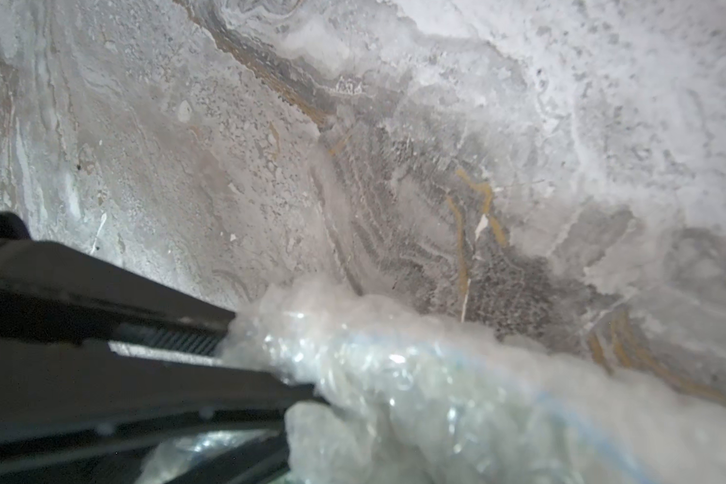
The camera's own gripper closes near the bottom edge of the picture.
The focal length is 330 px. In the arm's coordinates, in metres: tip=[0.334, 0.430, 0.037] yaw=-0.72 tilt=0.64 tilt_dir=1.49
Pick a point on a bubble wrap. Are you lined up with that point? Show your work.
Bubble wrap: pixel (434, 459)
Where the gripper would land if it went straight down: (409, 429)
Offset right in the picture ≈ 0.019 m
Offset up in the picture ≈ 0.010 m (as if seen from straight overhead; perspective puts the point's pixel below the landing spot)
Picture right, in the arm's axes = (cos(yaw), sin(yaw)) = (cos(-0.72), sin(-0.72)) = (0.752, -0.659)
Picture up, in the arm's axes = (-sin(yaw), cos(yaw)) = (0.659, 0.752)
Move = offset right × picture right + offset up × picture up = 0.019 × (0.752, -0.659) + 0.010 × (0.659, 0.752) = (0.021, -0.005) m
New position = tip + move = (0.334, 0.430) + (0.021, -0.005) = (0.355, 0.425) m
Distance to move = √(0.021² + (-0.005)²) = 0.022 m
Lined up (within 0.02 m)? 0.022 ≥ 0.02, so no
